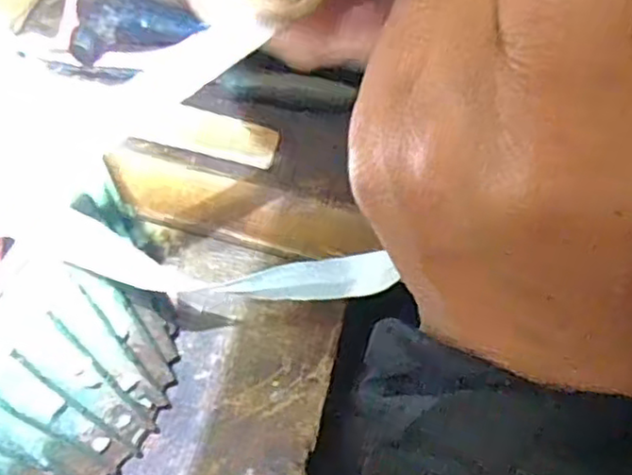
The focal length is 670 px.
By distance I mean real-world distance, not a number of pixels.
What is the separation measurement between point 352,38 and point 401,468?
0.14 m

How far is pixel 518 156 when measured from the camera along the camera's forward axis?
0.383 ft

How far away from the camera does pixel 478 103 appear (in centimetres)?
12.4

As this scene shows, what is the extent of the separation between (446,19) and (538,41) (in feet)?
0.09

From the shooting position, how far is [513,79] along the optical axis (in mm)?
119

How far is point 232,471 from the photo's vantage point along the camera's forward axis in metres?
0.41

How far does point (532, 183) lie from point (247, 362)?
0.35 m

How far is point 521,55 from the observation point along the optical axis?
11.8 cm

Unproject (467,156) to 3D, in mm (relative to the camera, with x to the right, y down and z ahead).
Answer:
(27, -14, 124)

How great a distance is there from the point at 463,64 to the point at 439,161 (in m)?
0.02

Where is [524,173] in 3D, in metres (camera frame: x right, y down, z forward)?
(0.035, -0.010, 0.116)

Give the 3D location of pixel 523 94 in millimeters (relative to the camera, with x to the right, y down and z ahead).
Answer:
(35, -23, 117)

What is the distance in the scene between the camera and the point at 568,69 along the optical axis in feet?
0.37

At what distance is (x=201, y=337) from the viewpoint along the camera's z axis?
0.45 metres

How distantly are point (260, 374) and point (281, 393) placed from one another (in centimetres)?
1.9

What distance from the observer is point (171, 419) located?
1.383 feet

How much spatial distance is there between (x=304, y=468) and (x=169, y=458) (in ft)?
0.28

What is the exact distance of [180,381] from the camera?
1.415 ft

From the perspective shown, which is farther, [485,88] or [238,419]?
[238,419]

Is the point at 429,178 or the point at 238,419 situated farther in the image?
the point at 238,419
